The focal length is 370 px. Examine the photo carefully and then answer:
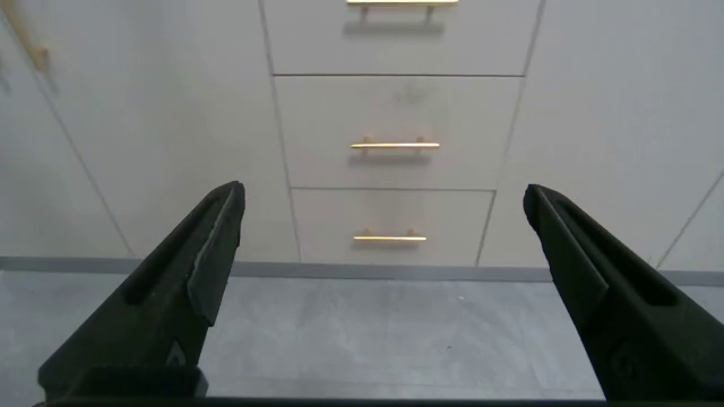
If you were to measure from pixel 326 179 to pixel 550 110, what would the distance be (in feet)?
1.357

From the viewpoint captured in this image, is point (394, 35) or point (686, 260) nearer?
point (394, 35)

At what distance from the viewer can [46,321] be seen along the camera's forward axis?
887mm

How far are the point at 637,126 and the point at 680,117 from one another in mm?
67

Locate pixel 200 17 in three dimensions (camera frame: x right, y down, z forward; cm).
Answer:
(-24.0, -28.2, 56.0)

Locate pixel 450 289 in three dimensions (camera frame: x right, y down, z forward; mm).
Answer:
(227, 215, 936)

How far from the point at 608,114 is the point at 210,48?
0.664 metres

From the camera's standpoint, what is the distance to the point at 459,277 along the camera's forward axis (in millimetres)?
952

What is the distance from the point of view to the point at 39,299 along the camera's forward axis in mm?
938

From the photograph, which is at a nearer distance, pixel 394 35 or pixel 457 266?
pixel 394 35

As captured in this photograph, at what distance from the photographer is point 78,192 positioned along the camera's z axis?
0.785 metres

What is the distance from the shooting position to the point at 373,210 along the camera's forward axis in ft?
2.512

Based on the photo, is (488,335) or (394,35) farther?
(488,335)

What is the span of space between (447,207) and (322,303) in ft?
1.254

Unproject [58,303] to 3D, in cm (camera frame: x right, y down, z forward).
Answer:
(-75.0, 24.6, 92.6)

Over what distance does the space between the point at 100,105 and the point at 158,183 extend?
174 mm

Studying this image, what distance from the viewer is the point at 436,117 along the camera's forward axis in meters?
0.639

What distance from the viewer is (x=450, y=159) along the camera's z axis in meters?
0.689

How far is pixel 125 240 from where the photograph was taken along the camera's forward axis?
0.864m

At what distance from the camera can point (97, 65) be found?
61.3 cm

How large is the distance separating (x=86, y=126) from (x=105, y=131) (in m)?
0.034
